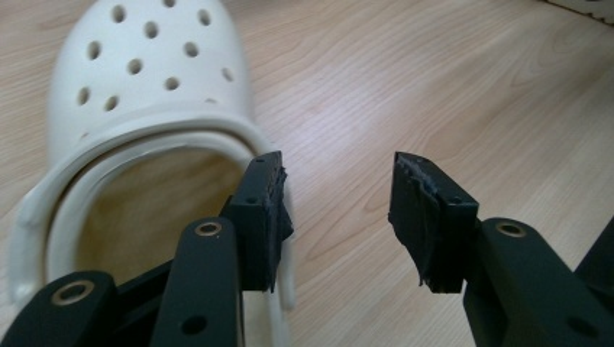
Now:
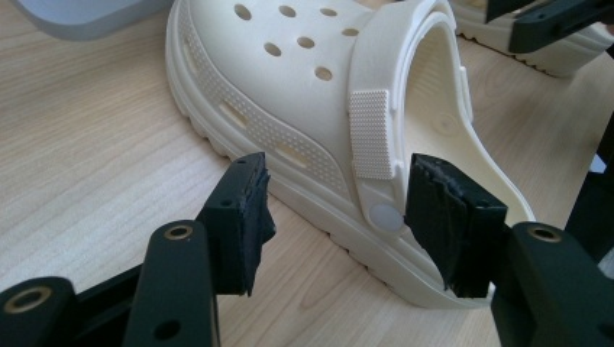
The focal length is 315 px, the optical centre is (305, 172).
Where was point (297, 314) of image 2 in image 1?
[362, 213]
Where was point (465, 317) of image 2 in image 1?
hidden
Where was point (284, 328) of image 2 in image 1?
[351, 222]
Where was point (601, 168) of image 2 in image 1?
out of view
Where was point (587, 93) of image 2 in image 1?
out of view
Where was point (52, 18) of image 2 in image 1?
out of view
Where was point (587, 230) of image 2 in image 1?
out of view
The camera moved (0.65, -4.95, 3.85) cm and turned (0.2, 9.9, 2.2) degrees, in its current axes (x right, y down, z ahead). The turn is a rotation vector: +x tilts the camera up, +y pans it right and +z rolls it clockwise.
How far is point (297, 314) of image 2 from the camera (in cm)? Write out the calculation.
Same point in image 1: (362, 213)
Lens distortion: small
Corrected for the turn = (362, 213) rotated by (-0.2, -9.9, -2.2) degrees = (309, 212)
Shift in y = 212 - 314 = -102 px
Pixels from centre = 212 - 172 = 40 px
Depth = (focal length * move down - pixels from centre * move ahead) / shift = (315 * (-4.95) - 40 * 3.85) / (-102) = (-1559.25 - 154) / (-102) = -1713.25 / (-102) = 16.8 cm
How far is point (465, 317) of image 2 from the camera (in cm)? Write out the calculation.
Same point in image 1: hidden, so can't triangulate
Estimated depth ≈ 20.2 cm
